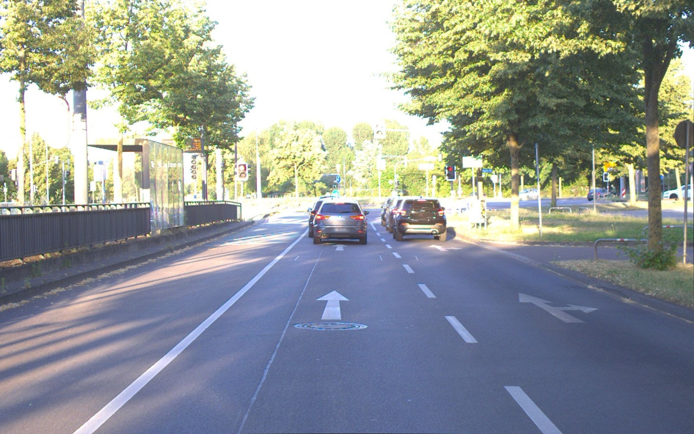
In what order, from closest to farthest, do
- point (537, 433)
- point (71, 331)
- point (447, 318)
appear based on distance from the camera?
point (537, 433) → point (71, 331) → point (447, 318)

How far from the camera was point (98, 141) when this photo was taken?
28041 millimetres

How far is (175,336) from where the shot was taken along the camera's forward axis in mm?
13608

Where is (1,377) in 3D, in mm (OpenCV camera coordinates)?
(-2953, 1410, 10666)

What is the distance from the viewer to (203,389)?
32.7 ft

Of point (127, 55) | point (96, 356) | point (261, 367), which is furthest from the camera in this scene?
point (127, 55)

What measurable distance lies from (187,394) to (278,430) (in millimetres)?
1683

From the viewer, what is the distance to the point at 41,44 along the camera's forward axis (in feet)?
77.1

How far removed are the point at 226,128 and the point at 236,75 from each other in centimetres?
840

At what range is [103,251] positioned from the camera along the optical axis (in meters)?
25.9

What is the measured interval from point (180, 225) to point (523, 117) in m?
11.8

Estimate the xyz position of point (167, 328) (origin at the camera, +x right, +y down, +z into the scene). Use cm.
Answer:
(-207, 135, 1443)

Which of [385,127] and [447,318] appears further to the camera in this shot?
[385,127]

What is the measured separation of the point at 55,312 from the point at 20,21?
7.91 m

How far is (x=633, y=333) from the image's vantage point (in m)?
14.3

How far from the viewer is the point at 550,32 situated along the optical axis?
71.1ft

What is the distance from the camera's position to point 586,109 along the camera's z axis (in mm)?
41247

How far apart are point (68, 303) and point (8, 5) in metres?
7.78

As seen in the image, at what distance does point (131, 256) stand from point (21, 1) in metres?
7.32

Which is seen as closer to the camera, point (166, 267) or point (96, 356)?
point (96, 356)

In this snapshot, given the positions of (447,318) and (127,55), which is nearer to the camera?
(447,318)

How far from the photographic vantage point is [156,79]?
1309 inches

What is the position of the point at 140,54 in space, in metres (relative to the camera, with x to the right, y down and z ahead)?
(-5.32, -4.09, 32.24)
